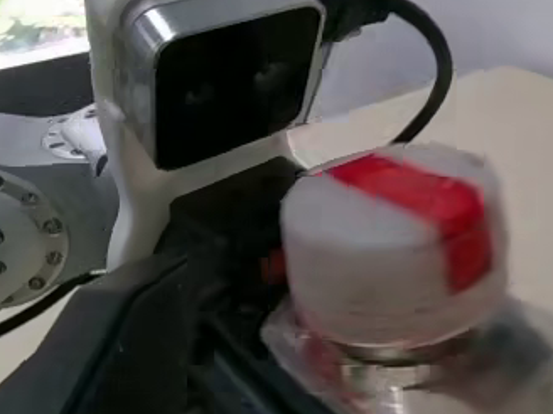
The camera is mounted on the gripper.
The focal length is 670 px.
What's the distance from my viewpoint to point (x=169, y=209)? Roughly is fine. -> around 17cm
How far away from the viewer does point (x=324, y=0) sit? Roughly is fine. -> around 16cm
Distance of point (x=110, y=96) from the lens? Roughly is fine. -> around 16cm
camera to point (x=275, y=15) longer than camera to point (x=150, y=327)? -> yes
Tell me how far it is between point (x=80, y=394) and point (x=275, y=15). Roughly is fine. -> around 10cm
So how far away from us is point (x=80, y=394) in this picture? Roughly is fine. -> around 7cm
